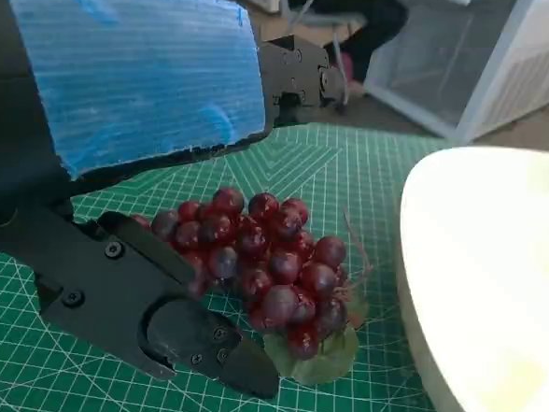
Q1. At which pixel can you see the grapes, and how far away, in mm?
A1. (x=268, y=259), 205 millimeters

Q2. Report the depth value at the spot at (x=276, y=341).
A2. Somewhere near 207 millimeters.

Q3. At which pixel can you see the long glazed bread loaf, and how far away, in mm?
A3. This photo doesn't show any long glazed bread loaf.

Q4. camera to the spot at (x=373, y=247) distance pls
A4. The camera is 273 millimeters from the spot at (x=373, y=247).

